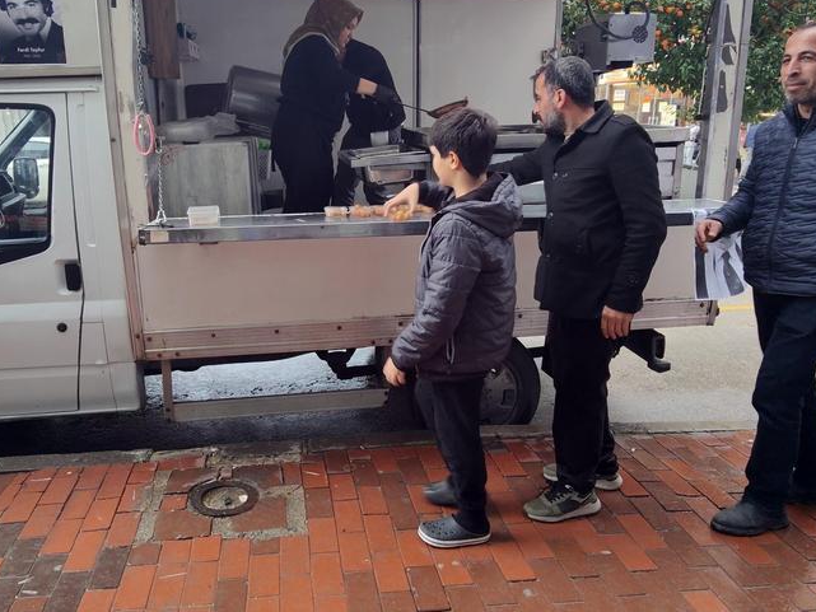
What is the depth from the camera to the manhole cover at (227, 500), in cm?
332.4
